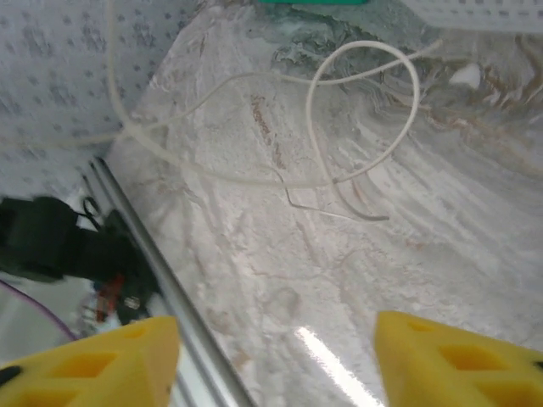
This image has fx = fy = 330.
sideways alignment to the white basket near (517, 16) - right 14 cm
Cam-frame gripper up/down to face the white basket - up
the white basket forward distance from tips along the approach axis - 15 cm
